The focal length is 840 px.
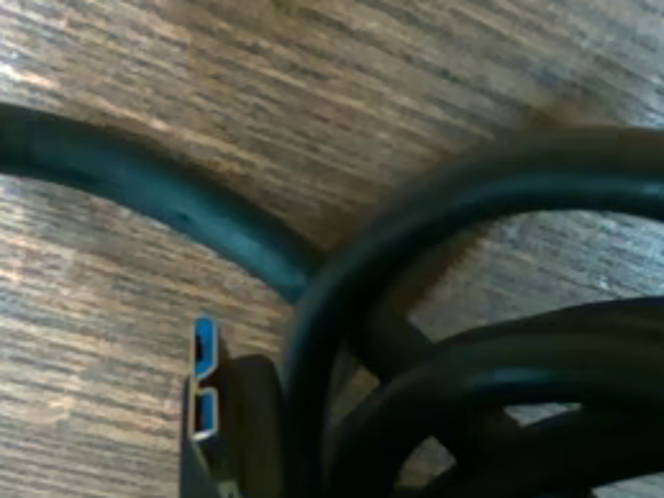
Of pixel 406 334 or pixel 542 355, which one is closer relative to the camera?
pixel 542 355

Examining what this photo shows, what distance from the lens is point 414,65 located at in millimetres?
79

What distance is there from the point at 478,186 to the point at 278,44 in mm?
22

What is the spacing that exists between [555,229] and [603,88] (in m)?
0.015

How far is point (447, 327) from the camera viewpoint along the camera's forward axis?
91 mm

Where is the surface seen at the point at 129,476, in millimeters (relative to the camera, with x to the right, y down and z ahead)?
(-22, 25, 92)

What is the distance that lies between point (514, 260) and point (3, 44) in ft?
0.177

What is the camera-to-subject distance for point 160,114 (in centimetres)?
7.6

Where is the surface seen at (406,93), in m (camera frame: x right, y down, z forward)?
(0.007, -0.015, 0.080)

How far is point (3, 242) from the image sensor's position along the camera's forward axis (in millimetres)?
78

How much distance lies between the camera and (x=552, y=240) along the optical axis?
3.51 inches

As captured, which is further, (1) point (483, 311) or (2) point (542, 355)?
(1) point (483, 311)

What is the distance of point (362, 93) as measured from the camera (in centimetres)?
7.9

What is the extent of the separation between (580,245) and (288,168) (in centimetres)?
3.3

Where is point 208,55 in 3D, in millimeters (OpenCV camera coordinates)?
(-11, -17, 75)

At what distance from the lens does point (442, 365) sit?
0.222 feet

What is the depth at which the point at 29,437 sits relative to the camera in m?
0.087

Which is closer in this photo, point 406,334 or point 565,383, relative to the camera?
point 565,383

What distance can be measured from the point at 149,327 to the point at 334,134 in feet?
0.088

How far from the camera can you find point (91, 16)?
0.236ft

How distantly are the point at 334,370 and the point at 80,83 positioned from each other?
36 millimetres
